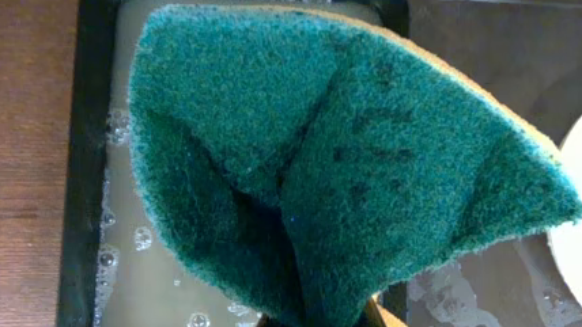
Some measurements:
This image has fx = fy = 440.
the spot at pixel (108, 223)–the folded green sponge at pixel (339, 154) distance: 0.246 m
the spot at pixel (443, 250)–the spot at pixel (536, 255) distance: 0.266 m
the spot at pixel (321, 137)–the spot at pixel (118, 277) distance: 0.247 m
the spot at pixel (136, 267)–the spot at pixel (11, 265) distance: 0.075 m
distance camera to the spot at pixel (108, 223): 0.281 m
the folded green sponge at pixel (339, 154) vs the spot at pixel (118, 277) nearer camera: the folded green sponge at pixel (339, 154)
